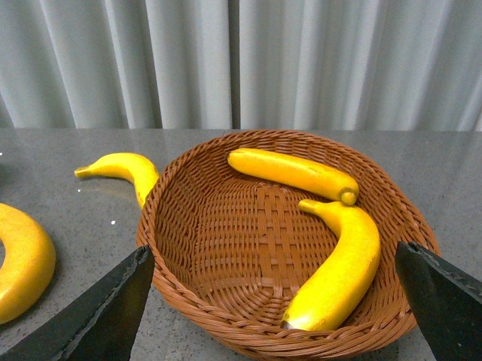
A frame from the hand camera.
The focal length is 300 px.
The yellow banana at x=318, y=178 measures 3.8 centimetres across.
The estimated depth of the wicker basket from the camera is 32.4 centimetres.
The estimated length of the yellow banana at x=318, y=178 is 17.3 centimetres.
The picture puts the yellow banana at x=318, y=178 at a depth of 36.1 centimetres.
